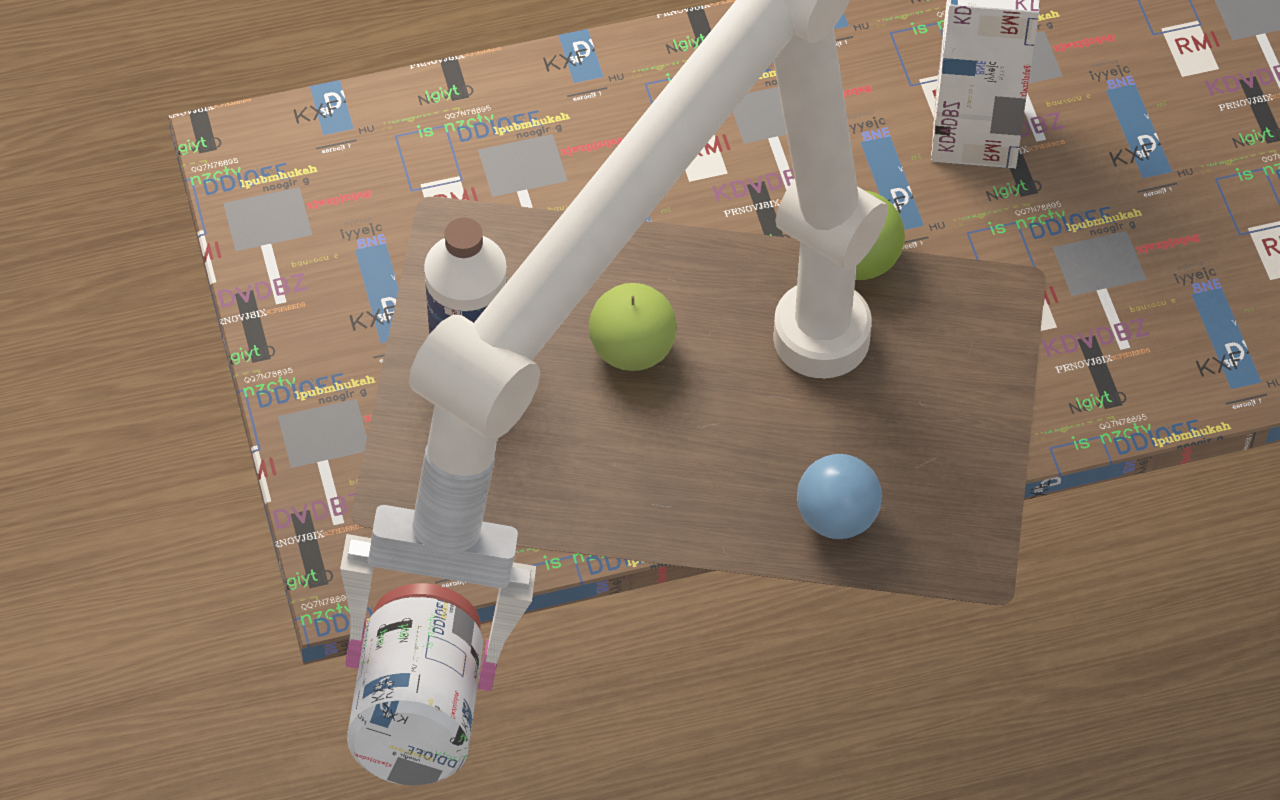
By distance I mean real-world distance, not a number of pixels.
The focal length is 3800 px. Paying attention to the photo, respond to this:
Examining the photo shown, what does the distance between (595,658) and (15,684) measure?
588mm

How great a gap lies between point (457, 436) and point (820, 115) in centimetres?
40.2

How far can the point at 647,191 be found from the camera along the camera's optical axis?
2.57 m

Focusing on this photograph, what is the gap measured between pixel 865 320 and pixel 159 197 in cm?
132.5

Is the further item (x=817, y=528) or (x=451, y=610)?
(x=817, y=528)

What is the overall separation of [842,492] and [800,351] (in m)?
0.16

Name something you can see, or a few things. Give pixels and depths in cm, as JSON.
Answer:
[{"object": "box", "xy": [983, 81], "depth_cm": 311.2}, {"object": "ball", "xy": [839, 496], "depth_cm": 295.7}]

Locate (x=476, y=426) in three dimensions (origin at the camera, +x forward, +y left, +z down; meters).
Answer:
(2.526, 0.109, 0.018)

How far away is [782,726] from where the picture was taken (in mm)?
3832

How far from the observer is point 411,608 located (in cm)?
274.3

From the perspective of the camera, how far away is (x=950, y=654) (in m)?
3.88

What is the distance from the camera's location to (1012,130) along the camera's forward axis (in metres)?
3.16

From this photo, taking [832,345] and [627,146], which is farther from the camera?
[832,345]

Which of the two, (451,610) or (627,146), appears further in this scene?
(451,610)

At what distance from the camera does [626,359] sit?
305.4cm

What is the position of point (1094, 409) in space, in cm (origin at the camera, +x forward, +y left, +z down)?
(307.6, -36.8, 0.8)

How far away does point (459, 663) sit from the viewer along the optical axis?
8.929 feet

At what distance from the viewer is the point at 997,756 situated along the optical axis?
3.81m
